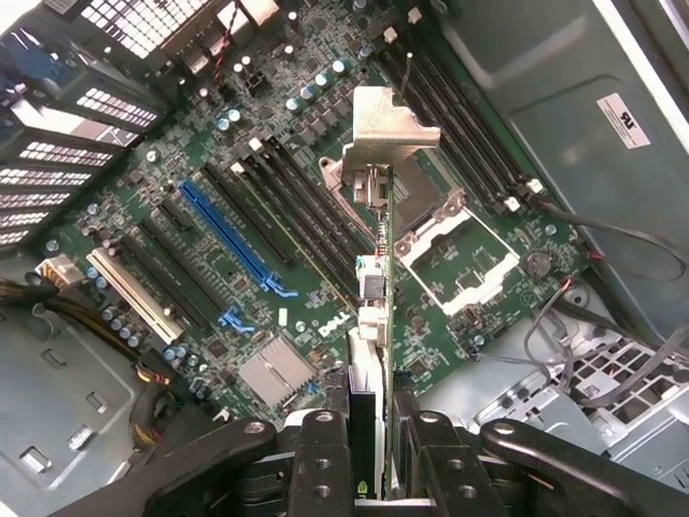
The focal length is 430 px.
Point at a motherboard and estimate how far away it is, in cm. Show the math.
Position in the image: (219, 245)
Edge pixels: (199, 80), (435, 384)
Size in pixels = √((435 − 199)² + (384 − 80)²) = 385 px
Real size ≈ 28.7 cm
Distance from the camera = focal length × real size / size in pixels = 430 × 28.7 / 385 = 32.1 cm
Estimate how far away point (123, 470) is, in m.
0.25
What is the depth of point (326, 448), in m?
0.09
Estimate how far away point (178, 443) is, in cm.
27.0
